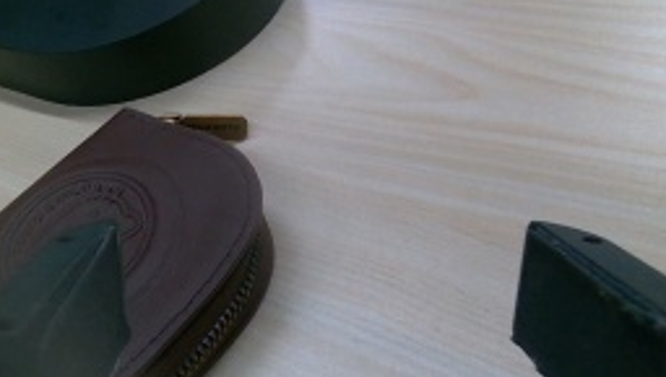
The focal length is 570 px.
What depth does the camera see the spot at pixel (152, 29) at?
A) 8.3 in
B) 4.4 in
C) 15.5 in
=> A
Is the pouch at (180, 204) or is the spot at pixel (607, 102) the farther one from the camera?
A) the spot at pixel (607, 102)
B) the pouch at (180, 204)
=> A
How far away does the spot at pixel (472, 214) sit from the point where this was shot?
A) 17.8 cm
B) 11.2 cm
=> A
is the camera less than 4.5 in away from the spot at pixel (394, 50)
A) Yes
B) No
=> B
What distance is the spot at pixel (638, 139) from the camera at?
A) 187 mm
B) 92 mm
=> A
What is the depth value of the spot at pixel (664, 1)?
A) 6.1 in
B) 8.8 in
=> B
